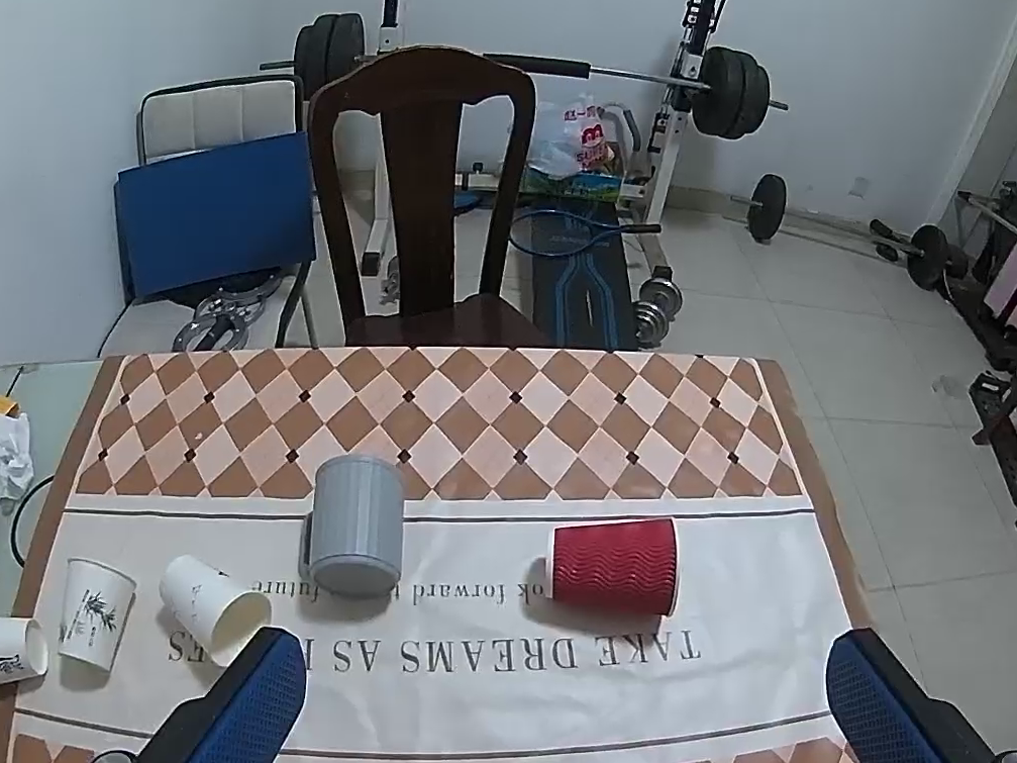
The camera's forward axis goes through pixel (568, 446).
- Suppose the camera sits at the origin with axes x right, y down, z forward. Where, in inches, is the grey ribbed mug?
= (-6.6, 2.3, 18.8)
